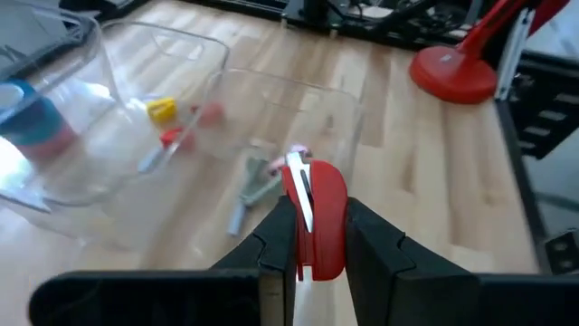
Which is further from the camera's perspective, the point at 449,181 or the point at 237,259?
the point at 449,181

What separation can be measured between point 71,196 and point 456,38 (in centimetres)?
80.2

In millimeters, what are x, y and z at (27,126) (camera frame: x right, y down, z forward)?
(-306, -46, 335)

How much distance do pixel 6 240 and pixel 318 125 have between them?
1.381 feet

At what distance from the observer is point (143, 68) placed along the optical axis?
536mm

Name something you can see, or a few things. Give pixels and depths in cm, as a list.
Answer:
- small red stapler remover (314, 217): 9.7 cm

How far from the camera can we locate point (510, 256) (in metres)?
0.375

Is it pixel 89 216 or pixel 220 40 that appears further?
pixel 220 40

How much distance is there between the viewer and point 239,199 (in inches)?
14.77

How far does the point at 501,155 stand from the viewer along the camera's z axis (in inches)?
20.14

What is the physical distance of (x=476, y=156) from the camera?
0.500 metres

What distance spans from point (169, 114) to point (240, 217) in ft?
0.675

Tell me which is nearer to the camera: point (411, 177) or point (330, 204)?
point (330, 204)

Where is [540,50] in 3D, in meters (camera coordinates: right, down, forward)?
(0.518, -0.241, 0.604)

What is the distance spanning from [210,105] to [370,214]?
0.448 m

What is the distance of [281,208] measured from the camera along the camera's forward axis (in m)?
0.094

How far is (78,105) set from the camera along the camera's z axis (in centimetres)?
44.8

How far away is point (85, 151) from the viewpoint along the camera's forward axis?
15.68 inches
